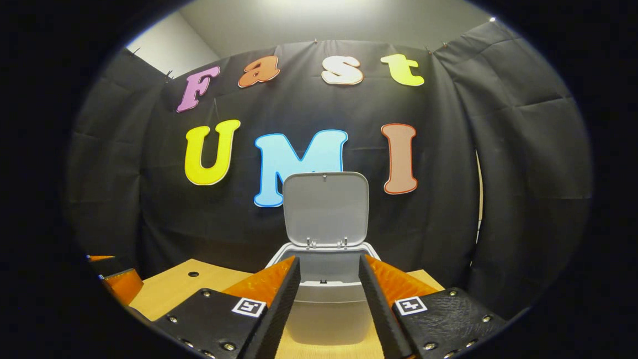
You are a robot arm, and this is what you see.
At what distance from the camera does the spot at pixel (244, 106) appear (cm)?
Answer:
64.1 centimeters
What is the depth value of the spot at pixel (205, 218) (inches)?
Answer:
24.8 inches
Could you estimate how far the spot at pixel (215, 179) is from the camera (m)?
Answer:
0.609 meters
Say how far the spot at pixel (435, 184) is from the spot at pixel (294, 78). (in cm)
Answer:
78.1 centimeters
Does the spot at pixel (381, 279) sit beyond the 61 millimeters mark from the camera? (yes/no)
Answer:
Yes
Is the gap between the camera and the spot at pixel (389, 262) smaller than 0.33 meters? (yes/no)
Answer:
No
